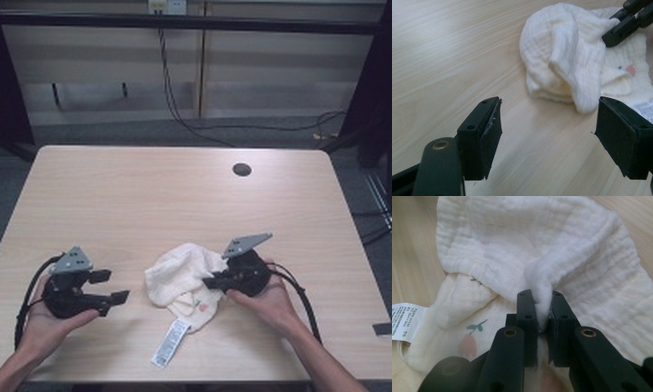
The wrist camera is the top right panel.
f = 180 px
the cloth seen at (x=571, y=52) or the point at (x=632, y=187) nearer camera ... The point at (x=632, y=187)
camera-nearest of the point at (x=486, y=94) and the point at (x=433, y=163) ... The point at (x=433, y=163)
the point at (x=433, y=163) / the cloth seen at (x=571, y=52) distance ... 16.2 centimetres
camera range to the point at (x=522, y=65) ... 20.8 centimetres
true distance the point at (x=579, y=90) to the point at (x=526, y=97) ... 5.6 centimetres
d(the point at (x=632, y=187), the point at (x=645, y=87)) ... 12.1 centimetres
